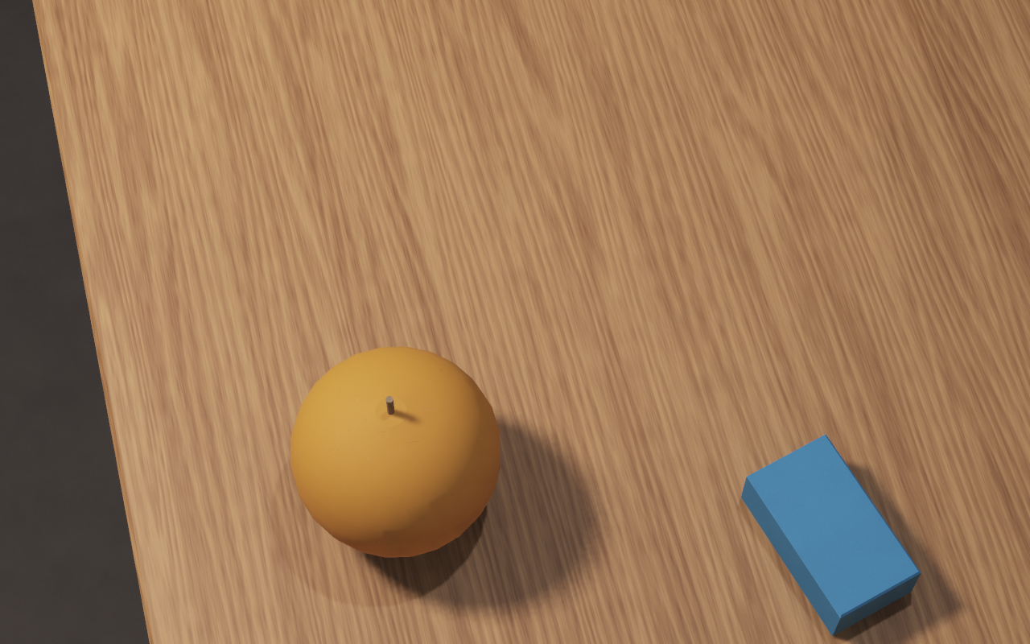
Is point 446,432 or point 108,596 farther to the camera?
point 108,596

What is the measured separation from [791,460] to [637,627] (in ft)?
0.27

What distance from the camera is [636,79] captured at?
0.84 meters

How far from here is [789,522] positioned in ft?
2.40

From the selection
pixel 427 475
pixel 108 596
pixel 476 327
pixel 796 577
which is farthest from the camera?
pixel 108 596

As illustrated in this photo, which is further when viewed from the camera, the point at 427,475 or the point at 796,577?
the point at 796,577

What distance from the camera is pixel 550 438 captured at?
2.527ft

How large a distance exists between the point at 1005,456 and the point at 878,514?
66mm

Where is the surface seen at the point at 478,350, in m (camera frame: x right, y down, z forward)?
(-0.014, 0.011, 0.787)

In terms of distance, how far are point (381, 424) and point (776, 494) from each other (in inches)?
5.82

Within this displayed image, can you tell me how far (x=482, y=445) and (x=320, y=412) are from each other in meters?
0.06

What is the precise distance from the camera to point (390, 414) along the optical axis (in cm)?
69.9

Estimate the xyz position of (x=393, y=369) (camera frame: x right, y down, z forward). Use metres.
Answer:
(-0.042, 0.017, 0.710)

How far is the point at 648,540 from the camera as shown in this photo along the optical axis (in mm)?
752

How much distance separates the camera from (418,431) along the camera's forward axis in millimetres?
697

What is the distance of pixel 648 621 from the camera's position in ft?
2.42

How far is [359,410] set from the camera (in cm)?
70.1

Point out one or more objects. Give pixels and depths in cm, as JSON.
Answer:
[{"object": "block", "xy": [830, 534], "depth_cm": 73.0}]
